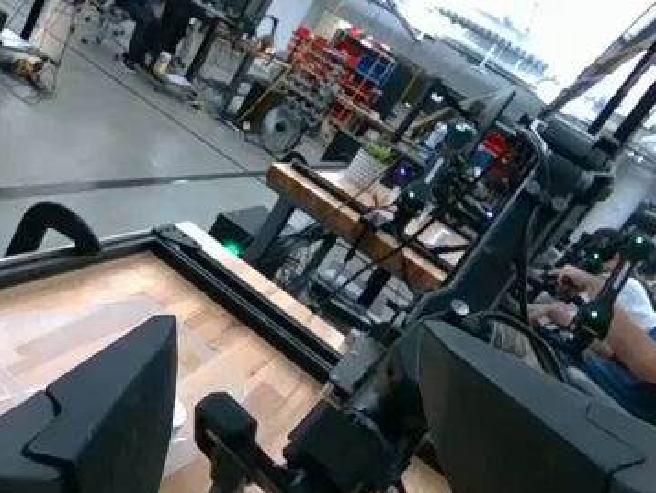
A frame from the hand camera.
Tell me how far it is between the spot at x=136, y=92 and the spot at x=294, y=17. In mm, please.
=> 1540
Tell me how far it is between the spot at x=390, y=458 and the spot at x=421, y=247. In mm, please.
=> 1448
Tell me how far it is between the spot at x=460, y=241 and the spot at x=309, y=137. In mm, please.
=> 3176
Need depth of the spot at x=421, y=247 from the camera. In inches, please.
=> 70.6
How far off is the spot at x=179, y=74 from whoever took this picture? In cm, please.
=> 515.4
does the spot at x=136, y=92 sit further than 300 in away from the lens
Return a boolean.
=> False
